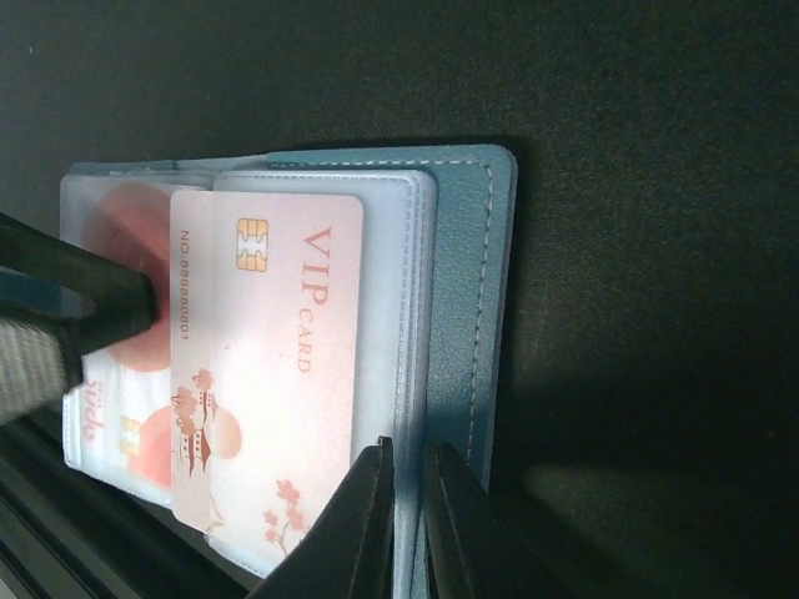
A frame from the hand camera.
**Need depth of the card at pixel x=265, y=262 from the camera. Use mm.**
Depth: 107 mm.

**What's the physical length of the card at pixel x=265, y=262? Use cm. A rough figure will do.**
Best guess, 8 cm.

